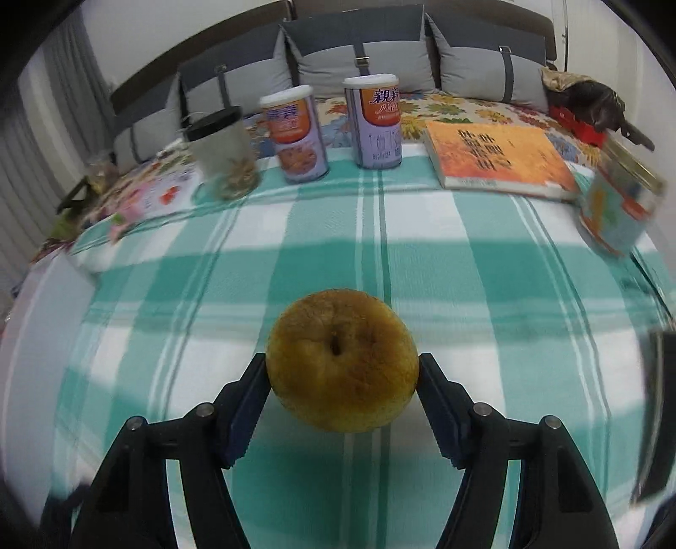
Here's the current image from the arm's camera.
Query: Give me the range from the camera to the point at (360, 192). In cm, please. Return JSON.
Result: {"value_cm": 27.7}
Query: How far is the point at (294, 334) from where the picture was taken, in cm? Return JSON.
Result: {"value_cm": 9.0}
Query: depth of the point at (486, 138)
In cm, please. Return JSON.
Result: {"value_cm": 27.3}
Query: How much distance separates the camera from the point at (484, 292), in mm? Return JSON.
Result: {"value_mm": 181}
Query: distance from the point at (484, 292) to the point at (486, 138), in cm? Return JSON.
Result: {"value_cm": 24.7}
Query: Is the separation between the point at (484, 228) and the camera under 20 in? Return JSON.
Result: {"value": true}
